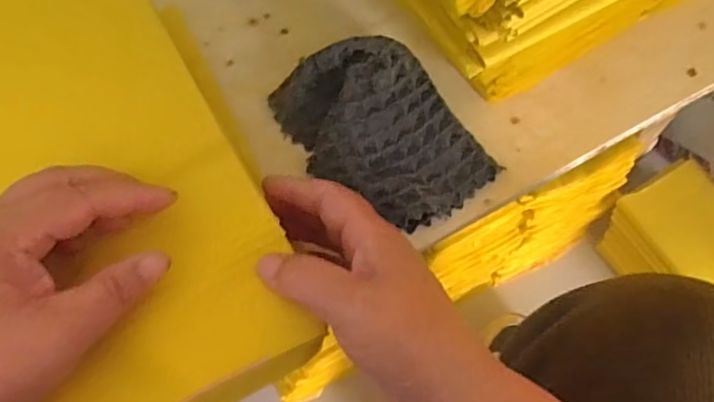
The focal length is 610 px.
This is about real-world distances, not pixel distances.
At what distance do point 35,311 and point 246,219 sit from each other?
98 mm

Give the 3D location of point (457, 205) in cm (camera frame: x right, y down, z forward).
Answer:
(6.3, 0.3, 38.2)

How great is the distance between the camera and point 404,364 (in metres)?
0.253

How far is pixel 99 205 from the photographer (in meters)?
0.265

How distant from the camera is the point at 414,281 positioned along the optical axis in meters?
0.268

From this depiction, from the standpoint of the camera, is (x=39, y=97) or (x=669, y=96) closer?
(x=39, y=97)

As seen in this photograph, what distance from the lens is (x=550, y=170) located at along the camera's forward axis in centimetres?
39.6

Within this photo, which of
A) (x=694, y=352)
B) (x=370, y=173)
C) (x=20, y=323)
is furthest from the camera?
(x=370, y=173)

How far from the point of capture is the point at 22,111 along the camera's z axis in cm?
32.1

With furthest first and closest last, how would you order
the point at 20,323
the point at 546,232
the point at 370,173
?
the point at 546,232, the point at 370,173, the point at 20,323

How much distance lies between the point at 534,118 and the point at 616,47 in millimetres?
90

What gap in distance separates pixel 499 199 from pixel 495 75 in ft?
0.258

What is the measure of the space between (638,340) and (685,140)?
59.3 centimetres

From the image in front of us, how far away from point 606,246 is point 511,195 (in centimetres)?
45.8

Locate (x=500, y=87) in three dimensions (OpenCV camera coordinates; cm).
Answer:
(9.1, -7.2, 38.9)

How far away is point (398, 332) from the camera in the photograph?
253mm

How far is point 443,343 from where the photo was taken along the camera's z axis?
0.256 meters

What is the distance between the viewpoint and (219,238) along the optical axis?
0.289m

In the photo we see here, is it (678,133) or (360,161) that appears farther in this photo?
(678,133)

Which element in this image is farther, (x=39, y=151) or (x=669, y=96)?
(x=669, y=96)

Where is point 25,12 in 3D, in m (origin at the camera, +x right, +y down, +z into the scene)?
(-0.191, -0.109, 0.350)

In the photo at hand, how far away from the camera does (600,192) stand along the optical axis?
73.3cm

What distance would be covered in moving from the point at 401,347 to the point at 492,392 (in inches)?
1.66
